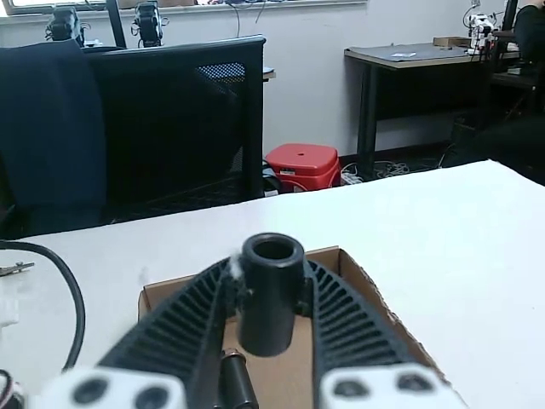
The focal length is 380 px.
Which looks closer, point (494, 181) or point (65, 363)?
point (65, 363)

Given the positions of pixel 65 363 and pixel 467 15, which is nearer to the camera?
pixel 65 363

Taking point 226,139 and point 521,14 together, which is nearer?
point 226,139

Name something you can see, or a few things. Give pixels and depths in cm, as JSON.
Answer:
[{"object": "white wall", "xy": [306, 77], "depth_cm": 194.2}]

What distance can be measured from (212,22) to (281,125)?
1.907ft

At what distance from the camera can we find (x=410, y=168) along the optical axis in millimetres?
2055

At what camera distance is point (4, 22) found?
1606 millimetres

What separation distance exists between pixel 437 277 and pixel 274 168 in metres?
1.043

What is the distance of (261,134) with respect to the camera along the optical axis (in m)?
0.675

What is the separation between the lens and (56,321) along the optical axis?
0.318m

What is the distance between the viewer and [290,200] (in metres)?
0.485

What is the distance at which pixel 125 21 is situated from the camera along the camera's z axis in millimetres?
1524

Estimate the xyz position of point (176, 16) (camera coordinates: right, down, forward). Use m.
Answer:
(-0.473, -0.855, 1.752)

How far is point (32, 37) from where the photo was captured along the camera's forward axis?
1642 millimetres

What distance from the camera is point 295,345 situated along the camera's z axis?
0.277 metres

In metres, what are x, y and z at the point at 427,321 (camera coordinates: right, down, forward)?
(0.111, 0.089, 0.294)

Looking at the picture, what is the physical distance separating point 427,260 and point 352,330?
29.4 cm
